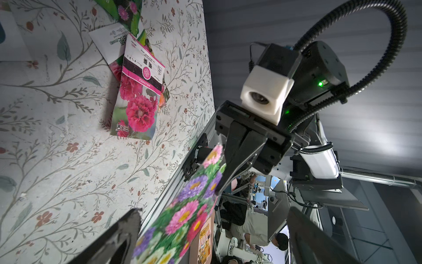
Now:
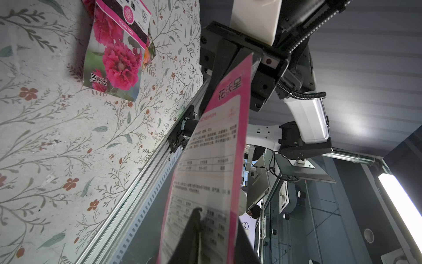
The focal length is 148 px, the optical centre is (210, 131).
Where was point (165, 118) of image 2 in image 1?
[179, 149]
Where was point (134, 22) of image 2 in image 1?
[151, 77]
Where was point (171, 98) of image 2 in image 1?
[184, 130]
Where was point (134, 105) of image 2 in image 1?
[151, 142]
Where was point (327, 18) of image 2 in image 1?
moved
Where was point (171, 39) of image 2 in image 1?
[183, 81]
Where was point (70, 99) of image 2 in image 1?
[100, 146]
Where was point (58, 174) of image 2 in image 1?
[88, 208]
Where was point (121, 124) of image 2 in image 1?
[140, 160]
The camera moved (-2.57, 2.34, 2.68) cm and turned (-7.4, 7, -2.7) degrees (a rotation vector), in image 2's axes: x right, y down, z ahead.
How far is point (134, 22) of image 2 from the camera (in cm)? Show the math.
Same point in image 1: (151, 77)
Lens distortion: small, but non-square pixels can throw off triangulation
Depth by eye ≈ 26.3 cm
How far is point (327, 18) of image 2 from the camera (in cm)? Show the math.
Same point in image 1: it moved, so can't triangulate
Depth by eye ≈ 16.9 cm
